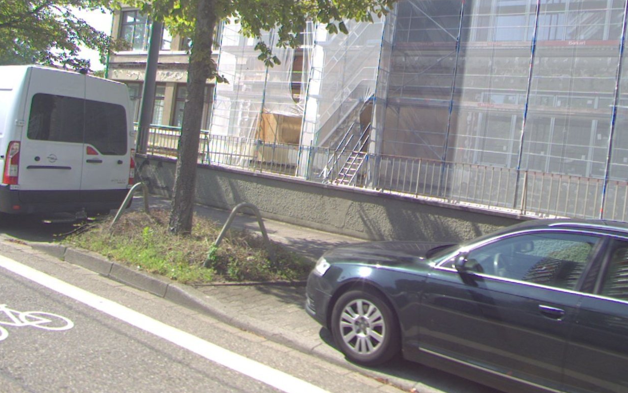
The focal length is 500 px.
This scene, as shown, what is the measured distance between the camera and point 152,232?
6853 mm

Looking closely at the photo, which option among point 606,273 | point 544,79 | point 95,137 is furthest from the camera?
point 544,79

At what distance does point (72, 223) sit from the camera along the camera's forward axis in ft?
28.6

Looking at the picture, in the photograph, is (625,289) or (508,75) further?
(508,75)

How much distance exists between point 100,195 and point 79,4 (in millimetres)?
8304

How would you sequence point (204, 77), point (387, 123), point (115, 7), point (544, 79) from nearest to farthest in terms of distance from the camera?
1. point (204, 77)
2. point (115, 7)
3. point (544, 79)
4. point (387, 123)

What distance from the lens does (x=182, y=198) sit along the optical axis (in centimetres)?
702

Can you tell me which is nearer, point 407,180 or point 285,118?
point 407,180

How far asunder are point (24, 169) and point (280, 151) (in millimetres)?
15643

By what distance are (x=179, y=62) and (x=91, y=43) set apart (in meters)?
14.9

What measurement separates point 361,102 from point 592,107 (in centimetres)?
798

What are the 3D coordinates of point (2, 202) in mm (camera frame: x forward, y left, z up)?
(7793, 4434, -57)

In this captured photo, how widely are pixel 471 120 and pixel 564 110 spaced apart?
3952 millimetres

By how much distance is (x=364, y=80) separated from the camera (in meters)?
20.6

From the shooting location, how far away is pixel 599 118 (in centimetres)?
1411

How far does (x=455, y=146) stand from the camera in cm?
1820

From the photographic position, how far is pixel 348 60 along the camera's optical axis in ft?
69.2

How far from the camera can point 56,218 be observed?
982 cm

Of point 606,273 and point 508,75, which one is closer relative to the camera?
point 606,273

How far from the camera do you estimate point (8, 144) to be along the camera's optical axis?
25.5ft

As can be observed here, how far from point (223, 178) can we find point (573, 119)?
10.3 metres

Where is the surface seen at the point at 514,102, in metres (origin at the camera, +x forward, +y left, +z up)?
(15.24, -6.49, 2.91)

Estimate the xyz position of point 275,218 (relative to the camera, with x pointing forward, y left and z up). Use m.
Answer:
(11.33, 0.83, -0.47)
